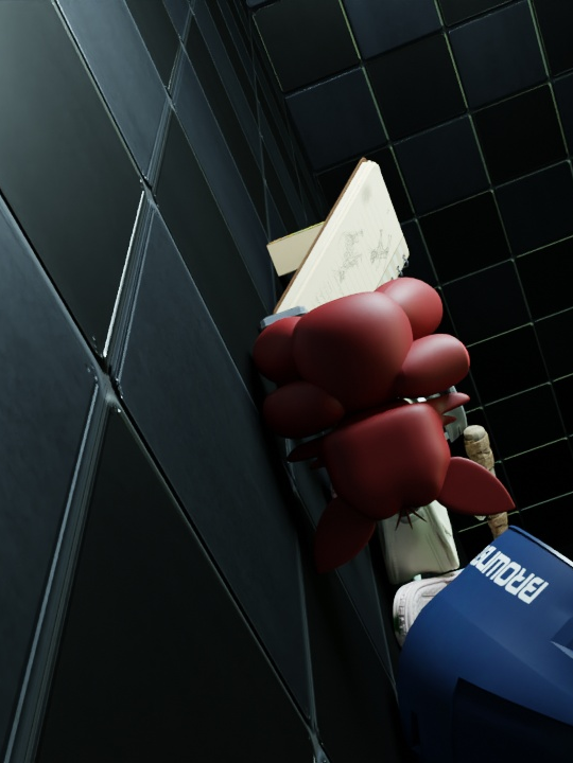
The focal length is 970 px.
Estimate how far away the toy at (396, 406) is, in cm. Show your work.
Endpoints: (399, 278), (479, 515)
Real size ≈ 19.0 cm
Size in the image = sqrt((479 - 399)^2 + (515 - 278)^2) = 250 px
Depth = focal length * real size / size in the image = 970 * 19.0 / 250 = 73.7 cm
